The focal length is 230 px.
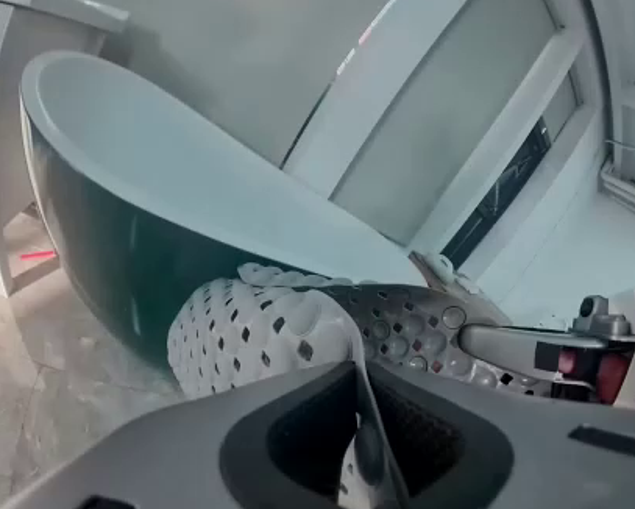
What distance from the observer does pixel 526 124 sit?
102.0 cm

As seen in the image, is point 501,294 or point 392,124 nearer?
point 392,124

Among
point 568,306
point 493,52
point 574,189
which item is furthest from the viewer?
point 568,306

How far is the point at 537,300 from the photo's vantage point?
215.8cm

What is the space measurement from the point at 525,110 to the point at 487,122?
0.280m

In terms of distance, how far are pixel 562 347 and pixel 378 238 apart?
101.9 centimetres

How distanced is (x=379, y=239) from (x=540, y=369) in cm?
101.1

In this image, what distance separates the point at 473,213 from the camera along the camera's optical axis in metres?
1.841

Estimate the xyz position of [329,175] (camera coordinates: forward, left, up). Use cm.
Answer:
(103.1, -5.0, 35.3)

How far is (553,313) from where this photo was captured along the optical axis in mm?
1975

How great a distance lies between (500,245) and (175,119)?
93.73 inches

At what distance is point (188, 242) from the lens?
10.92 inches

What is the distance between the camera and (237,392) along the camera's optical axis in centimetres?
7.7

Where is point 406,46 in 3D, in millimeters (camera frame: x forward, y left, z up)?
(753, -338, 885)

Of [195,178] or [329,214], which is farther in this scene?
[329,214]

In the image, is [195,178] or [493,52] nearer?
[195,178]

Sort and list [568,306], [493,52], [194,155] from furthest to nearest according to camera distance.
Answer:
[568,306] → [493,52] → [194,155]

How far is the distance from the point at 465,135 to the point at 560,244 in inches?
91.31

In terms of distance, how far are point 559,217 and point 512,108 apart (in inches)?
62.01

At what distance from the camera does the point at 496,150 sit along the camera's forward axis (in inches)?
45.99

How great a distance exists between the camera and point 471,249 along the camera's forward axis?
194.8cm

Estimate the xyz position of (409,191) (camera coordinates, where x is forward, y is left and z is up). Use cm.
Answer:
(135.8, -56.0, 39.4)

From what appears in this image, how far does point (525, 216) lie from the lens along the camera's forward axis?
1.587 m
